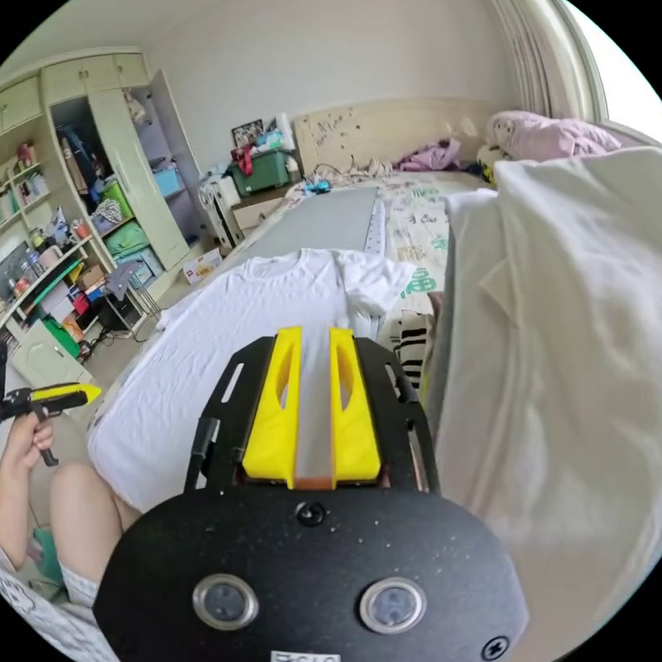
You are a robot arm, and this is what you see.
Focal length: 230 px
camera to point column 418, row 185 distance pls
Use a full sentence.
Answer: The distance from the camera to point column 418, row 185 is 1193 mm.
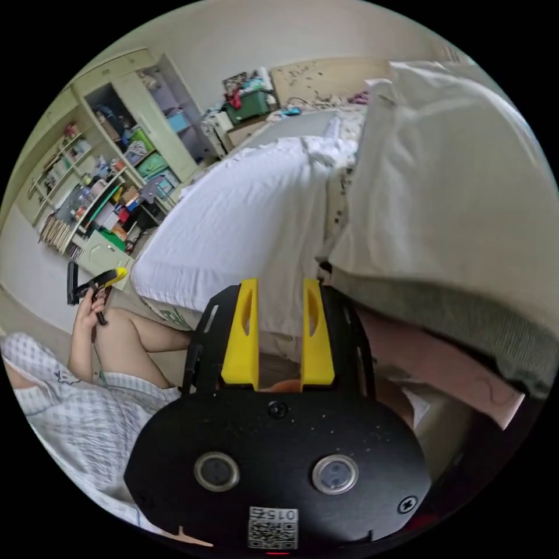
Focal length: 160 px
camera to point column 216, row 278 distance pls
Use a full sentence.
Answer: The distance from the camera to point column 216, row 278 is 281 mm.
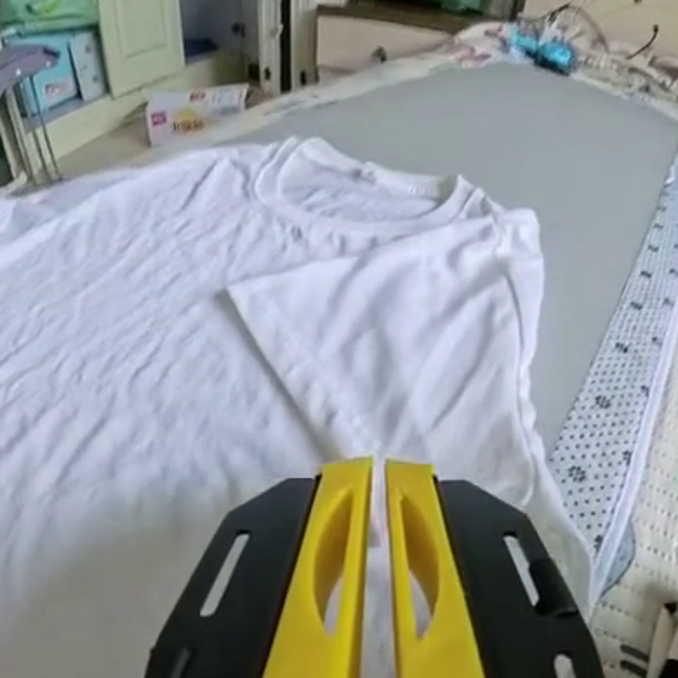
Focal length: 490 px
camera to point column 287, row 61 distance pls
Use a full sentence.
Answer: The distance from the camera to point column 287, row 61 is 1978 mm.
